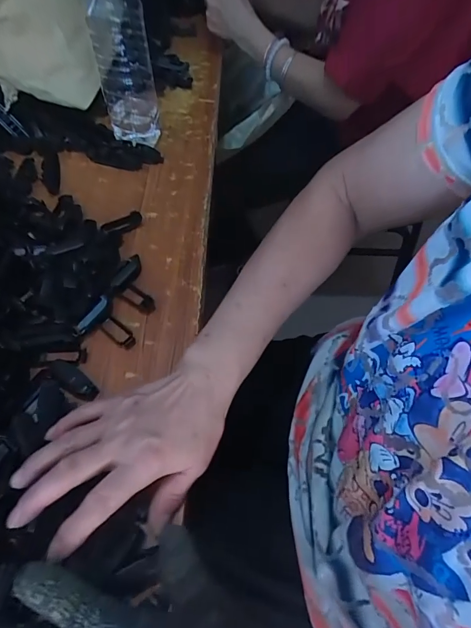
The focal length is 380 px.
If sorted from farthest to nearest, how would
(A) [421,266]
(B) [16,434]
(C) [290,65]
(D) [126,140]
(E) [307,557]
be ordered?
(C) [290,65], (D) [126,140], (E) [307,557], (B) [16,434], (A) [421,266]

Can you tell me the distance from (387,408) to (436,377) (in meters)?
0.044

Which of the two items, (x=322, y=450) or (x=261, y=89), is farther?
(x=261, y=89)

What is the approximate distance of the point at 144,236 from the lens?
1.525ft

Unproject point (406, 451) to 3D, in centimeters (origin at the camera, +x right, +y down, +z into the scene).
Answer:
(11.3, 9.0, 25.0)

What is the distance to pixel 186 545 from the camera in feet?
0.913

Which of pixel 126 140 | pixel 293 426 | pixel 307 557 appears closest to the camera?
pixel 307 557

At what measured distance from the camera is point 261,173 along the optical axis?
0.742 meters

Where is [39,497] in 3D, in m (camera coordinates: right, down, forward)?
(-0.137, 0.128, 0.267)

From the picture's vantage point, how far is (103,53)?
437mm

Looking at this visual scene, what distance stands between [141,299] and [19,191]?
23.4 cm

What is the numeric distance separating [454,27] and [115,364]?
672 millimetres

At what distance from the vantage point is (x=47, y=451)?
286 millimetres

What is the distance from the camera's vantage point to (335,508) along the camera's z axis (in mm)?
338

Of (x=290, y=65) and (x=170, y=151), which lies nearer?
(x=170, y=151)

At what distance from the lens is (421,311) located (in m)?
0.237

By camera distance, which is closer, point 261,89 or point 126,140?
point 126,140

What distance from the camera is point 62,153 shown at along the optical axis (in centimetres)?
53.6

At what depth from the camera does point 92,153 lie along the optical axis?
0.530m

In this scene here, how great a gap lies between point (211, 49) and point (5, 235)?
25.30 inches

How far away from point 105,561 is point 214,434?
121 mm

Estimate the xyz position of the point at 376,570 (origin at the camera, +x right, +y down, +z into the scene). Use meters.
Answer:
(0.101, 0.183, 0.273)

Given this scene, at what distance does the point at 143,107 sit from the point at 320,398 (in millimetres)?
459
